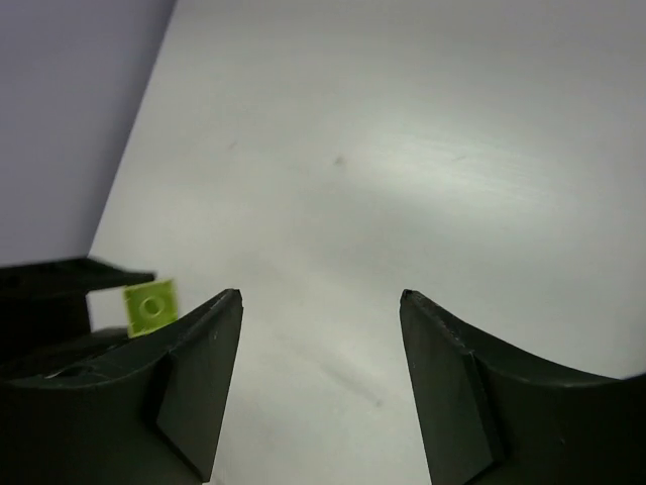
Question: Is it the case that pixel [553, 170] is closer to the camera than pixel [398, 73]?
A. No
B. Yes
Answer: B.

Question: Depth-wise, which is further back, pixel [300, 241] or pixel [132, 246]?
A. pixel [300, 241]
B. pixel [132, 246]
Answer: B.

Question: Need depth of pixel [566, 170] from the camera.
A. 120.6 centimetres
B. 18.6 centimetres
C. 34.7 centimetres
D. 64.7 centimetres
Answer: C.

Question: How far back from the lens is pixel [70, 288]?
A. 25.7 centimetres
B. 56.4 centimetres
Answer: A.

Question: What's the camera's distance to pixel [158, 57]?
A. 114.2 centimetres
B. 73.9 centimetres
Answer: B.

